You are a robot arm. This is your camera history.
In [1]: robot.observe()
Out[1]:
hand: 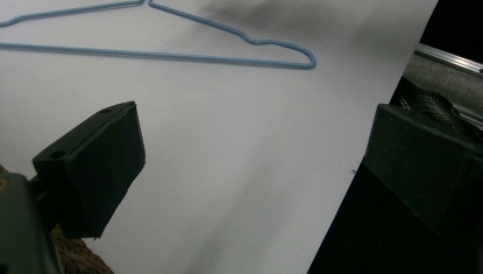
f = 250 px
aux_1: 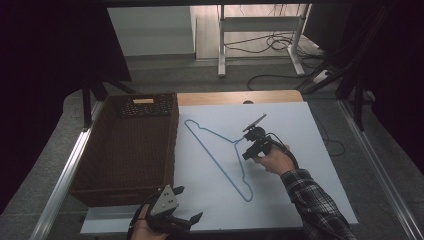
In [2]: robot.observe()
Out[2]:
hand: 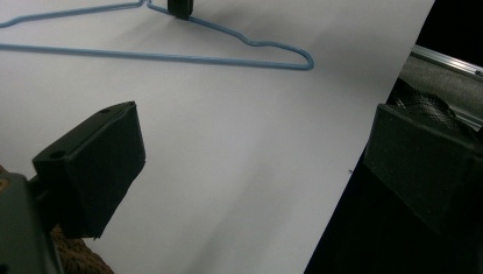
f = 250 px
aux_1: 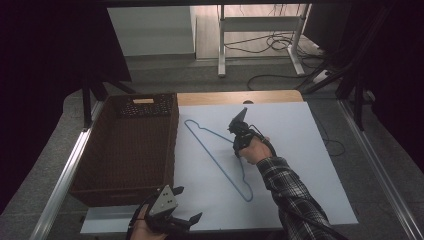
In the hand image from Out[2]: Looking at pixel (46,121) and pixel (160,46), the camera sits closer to pixel (46,121).
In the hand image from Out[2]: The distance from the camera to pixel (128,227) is 15 cm.
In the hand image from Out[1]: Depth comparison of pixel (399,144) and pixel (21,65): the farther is pixel (21,65).
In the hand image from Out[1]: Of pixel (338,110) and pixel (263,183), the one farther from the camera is pixel (338,110).
